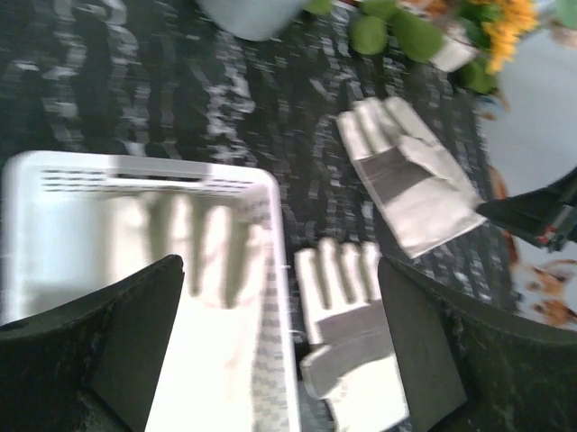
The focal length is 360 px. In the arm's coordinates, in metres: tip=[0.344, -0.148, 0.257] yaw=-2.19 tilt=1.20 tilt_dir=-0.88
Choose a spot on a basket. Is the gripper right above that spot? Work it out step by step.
Basket: pixel (52, 188)
Where the gripper would land: (145, 288)
Gap right in the picture: about -0.090 m
Gap up in the picture: about 0.077 m
Picture right, in the arm's axes = (cos(yaw), sin(yaw)) = (cos(-2.19), sin(-2.19)) = (-0.580, -0.814)
Picture up, in the arm's axes = (-sin(yaw), cos(yaw)) = (0.814, -0.580)
Move = gap right * picture right + gap up * picture up = -0.090 * (-0.580, -0.814) + 0.077 * (0.814, -0.580) = (0.115, 0.029) m
Goal = tip + move = (0.344, -0.148) + (0.115, 0.029) = (0.459, -0.119) m
Length of the move = sqrt(0.115^2 + 0.029^2) = 0.119 m
Lined up (within 0.02 m)? 0.119 >= 0.02, so no
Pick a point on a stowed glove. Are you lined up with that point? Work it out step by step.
Stowed glove: pixel (421, 193)
Where the gripper would land: (145, 288)
Gap right in the picture: about 0.346 m
Gap up in the picture: about 0.142 m
Picture right, in the arm's axes = (cos(yaw), sin(yaw)) = (cos(-2.19), sin(-2.19)) = (-0.580, -0.814)
Picture up, in the arm's axes = (-sin(yaw), cos(yaw)) = (0.814, -0.580)
Move = gap right * picture right + gap up * picture up = 0.346 * (-0.580, -0.814) + 0.142 * (0.814, -0.580) = (-0.085, -0.364) m
Goal = tip + move = (0.344, -0.148) + (-0.085, -0.364) = (0.259, -0.512) m
Length of the move = sqrt((-0.085)^2 + (-0.364)^2) = 0.374 m
Lined up (within 0.02 m)? 0.374 >= 0.02, so no
